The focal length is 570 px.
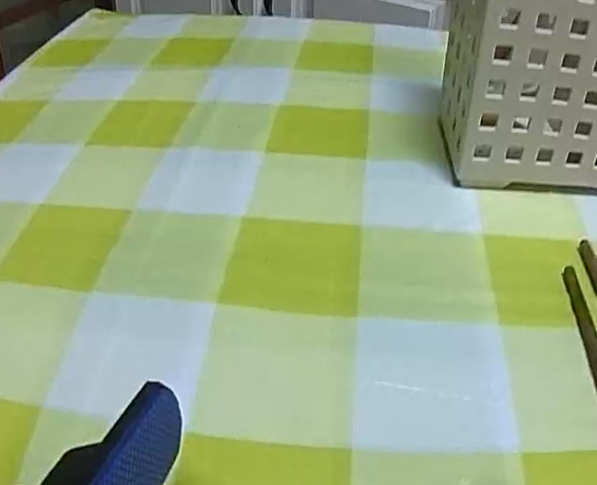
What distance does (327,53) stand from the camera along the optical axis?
1.397 feet

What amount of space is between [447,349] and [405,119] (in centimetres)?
18.0

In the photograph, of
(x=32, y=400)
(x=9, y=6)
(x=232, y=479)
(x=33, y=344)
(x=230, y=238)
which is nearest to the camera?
(x=232, y=479)

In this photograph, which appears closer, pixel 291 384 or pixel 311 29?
pixel 291 384

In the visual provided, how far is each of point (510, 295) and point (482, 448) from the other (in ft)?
0.254

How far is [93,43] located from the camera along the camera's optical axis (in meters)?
0.456

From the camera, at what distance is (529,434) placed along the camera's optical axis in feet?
0.584

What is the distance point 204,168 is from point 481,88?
0.150 meters

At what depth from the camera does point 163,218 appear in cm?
27.2

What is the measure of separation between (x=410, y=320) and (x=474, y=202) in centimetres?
9.0

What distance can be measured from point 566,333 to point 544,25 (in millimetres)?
138

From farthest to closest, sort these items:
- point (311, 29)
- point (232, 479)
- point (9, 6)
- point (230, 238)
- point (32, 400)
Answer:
point (9, 6)
point (311, 29)
point (230, 238)
point (32, 400)
point (232, 479)

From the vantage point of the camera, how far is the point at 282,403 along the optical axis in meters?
0.194

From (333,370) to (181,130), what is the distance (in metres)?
0.193

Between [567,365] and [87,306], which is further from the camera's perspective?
[87,306]

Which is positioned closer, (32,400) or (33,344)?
(32,400)

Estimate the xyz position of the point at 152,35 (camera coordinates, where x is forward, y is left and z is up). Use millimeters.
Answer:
(462, 132, 177)

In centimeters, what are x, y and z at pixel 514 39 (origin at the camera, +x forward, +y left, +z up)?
(23.0, -9.4, 9.2)

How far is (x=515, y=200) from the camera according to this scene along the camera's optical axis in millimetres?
280

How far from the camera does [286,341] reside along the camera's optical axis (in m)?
0.215

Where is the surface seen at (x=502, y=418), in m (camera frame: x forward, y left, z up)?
(0.185, -0.070, -0.063)

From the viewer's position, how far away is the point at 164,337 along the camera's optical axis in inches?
8.52

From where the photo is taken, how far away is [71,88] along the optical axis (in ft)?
1.280
